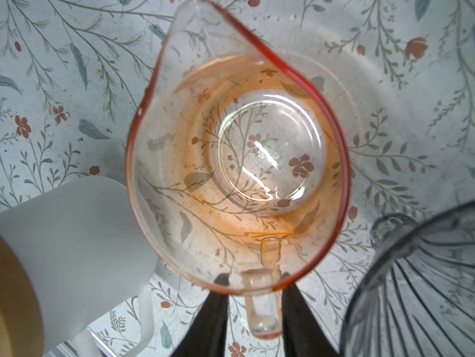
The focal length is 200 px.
Prompt: Suppose the photo fades out column by column, beginning on the left. Is the jar at pixel (57,241) gone before the middle of the picture?
Response: yes

Prompt: After rotating the image a quarter turn to the left, would the jar at pixel (57,241) sit above or below the dripper at pixel (443,278)?
Response: below

Prompt: Putting the orange carafe at pixel (236,139) into the spot the dripper at pixel (443,278) currently occupies means moving it which way in the image, right or left?
Response: right

Prompt: If a banner gradually covered the image from the bottom up, which of the jar at pixel (57,241) or the orange carafe at pixel (236,139) would be hidden first?
Response: the jar

